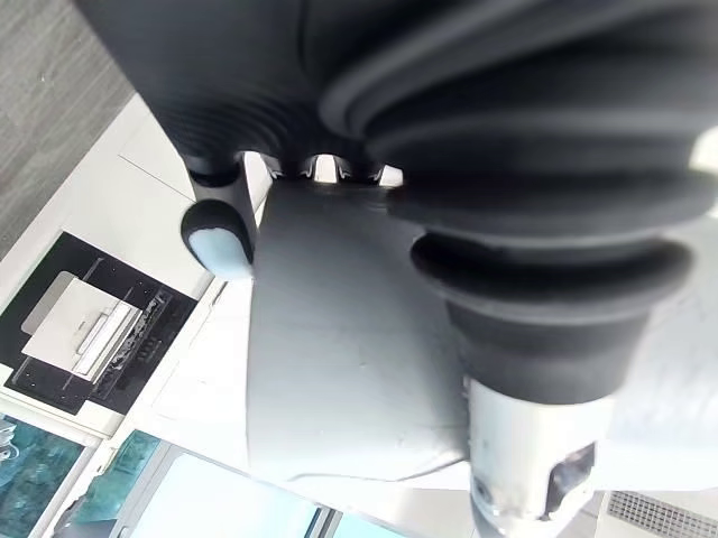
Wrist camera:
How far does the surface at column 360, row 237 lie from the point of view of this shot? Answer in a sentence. In camera coordinates, the surface at column 360, row 237 has a depth of 0.094 m.
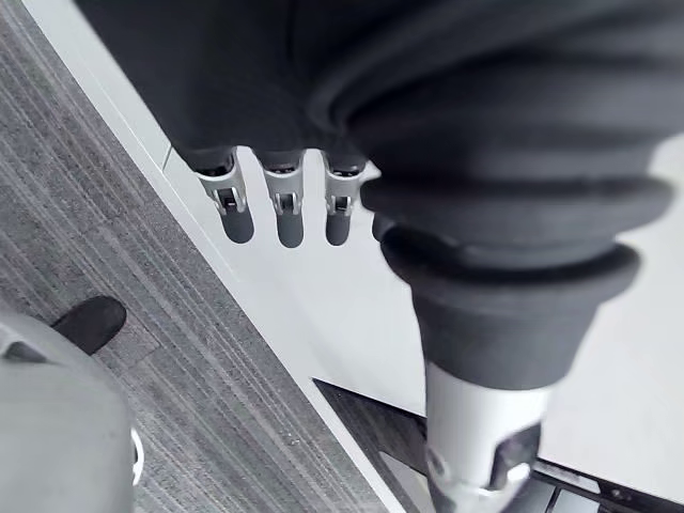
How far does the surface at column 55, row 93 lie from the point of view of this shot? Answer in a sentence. In camera coordinates, the surface at column 55, row 93 has a depth of 0.470 m.
